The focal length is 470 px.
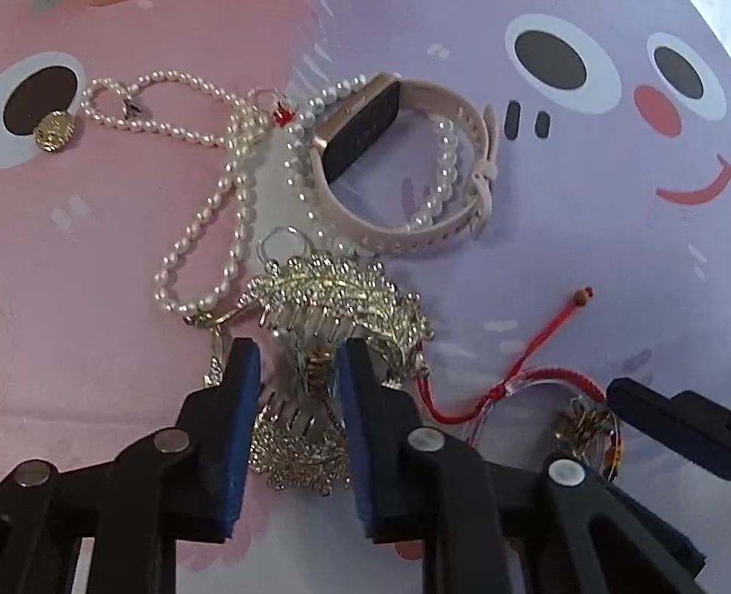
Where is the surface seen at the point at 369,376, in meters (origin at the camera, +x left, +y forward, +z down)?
(-0.001, 0.105, 0.018)

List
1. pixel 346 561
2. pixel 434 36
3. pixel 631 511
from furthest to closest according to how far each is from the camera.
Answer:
pixel 434 36
pixel 346 561
pixel 631 511

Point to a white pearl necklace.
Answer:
(204, 216)

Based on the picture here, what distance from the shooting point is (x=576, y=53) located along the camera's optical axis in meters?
0.202

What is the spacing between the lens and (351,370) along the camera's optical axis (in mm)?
107

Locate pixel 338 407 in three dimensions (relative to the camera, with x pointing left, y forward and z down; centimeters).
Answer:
(0.7, 13.9, 3.4)

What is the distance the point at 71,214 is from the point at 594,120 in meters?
0.231

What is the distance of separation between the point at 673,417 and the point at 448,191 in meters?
0.110

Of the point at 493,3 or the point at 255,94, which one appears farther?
the point at 493,3

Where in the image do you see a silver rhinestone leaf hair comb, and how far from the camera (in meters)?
[313,322], 0.137 meters

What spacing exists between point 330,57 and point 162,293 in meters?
0.122

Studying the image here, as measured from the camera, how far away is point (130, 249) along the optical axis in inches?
5.88

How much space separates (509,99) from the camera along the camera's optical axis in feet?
0.610

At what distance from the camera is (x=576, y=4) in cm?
21.5

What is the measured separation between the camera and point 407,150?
0.563 feet

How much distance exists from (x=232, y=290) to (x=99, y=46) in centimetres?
14.3

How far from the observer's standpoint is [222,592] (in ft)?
0.408

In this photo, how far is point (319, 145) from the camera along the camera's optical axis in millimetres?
143

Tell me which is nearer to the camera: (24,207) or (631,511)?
(631,511)
